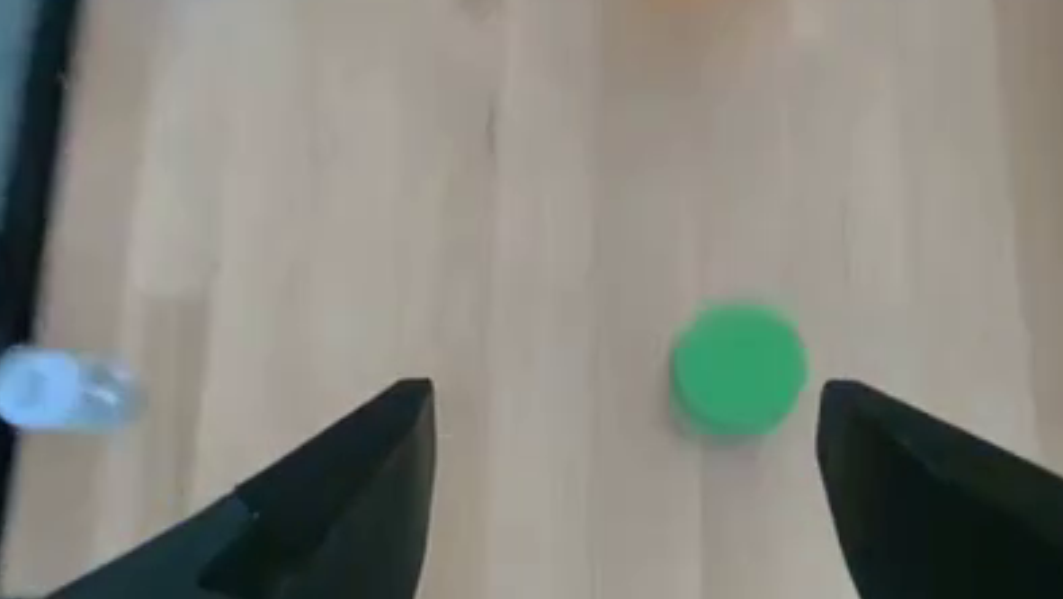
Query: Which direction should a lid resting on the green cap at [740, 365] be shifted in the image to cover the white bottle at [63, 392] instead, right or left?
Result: left
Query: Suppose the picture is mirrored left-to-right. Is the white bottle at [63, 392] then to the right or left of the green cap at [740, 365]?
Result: right
